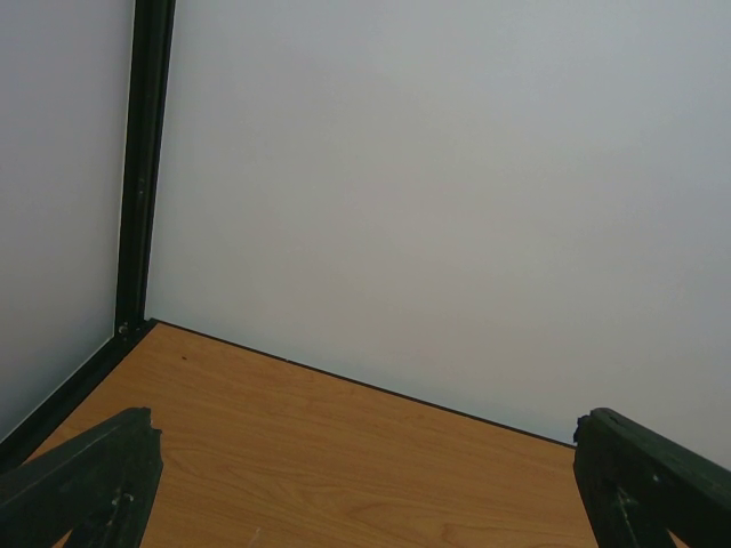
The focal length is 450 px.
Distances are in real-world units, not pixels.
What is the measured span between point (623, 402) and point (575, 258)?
0.244 metres

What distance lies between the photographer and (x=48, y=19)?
1.203ft

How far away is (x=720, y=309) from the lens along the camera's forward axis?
58.7 centimetres

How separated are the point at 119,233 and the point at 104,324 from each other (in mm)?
133

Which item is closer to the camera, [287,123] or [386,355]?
[287,123]

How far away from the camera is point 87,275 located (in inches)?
21.16

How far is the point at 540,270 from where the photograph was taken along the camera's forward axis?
584mm

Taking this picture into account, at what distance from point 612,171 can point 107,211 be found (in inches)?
23.93

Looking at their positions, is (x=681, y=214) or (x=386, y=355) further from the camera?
(x=386, y=355)

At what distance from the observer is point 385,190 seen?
556 millimetres

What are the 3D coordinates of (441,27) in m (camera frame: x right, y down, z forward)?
(0.086, -0.267, 0.478)

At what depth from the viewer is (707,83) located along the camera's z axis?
0.479 m

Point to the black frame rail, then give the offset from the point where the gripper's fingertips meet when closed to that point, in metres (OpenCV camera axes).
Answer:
[139, 171], offset (-0.277, -0.163, 0.456)

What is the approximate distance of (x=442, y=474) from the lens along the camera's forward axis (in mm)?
549

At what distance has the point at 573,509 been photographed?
563 millimetres

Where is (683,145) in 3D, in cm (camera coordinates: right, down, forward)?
(36.9, -14.9, 50.7)

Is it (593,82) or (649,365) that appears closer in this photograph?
(593,82)

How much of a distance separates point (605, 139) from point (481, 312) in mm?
260
